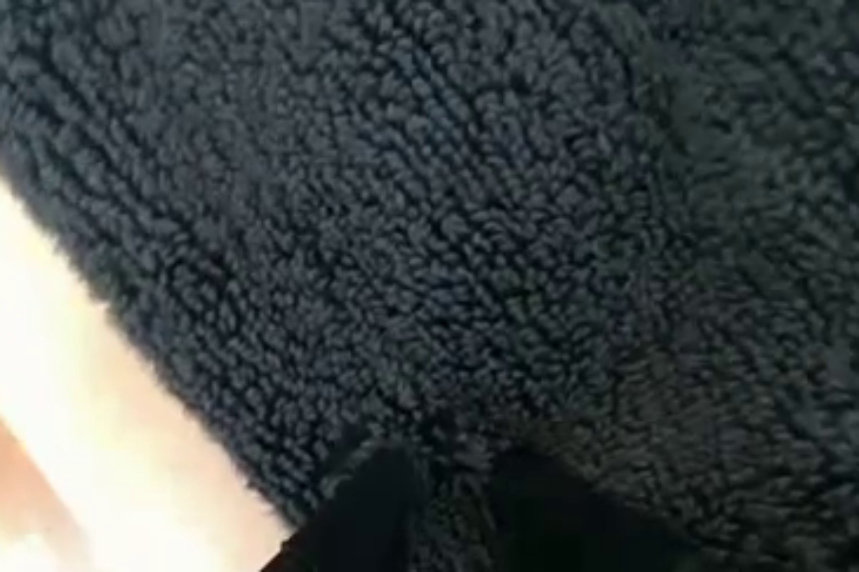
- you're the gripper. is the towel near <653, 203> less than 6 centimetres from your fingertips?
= Yep
